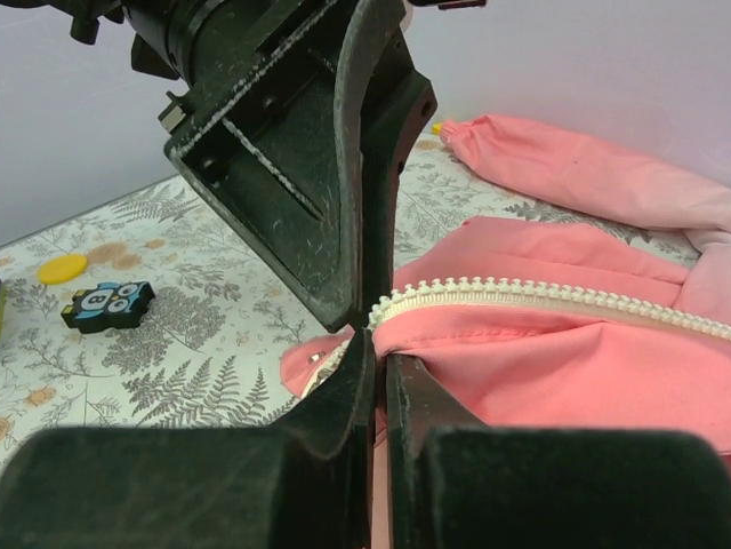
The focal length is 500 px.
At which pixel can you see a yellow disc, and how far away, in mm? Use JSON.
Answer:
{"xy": [62, 269], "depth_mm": 541}

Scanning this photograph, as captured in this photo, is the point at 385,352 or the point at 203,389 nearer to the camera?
the point at 385,352

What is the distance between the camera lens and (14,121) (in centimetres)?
64.6

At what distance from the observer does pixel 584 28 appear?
0.57 meters

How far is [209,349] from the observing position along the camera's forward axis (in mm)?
420

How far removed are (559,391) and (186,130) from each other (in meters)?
0.15

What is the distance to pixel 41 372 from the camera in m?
0.42

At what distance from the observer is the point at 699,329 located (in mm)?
150

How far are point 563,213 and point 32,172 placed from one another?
2.262ft

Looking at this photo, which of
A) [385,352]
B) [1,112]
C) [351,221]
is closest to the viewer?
[385,352]

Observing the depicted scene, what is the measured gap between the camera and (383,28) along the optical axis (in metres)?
0.17

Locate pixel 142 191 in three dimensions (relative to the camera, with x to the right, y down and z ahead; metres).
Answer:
(-0.309, -0.115, 0.696)

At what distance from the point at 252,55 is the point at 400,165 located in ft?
0.25

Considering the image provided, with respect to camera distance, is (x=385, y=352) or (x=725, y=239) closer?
(x=385, y=352)

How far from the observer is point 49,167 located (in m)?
0.69

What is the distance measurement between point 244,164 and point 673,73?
21.46 inches

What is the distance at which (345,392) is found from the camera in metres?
0.10

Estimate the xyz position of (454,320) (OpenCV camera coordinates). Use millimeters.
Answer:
(25, 13, 136)

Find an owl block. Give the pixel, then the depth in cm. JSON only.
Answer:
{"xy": [110, 304], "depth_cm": 45.3}
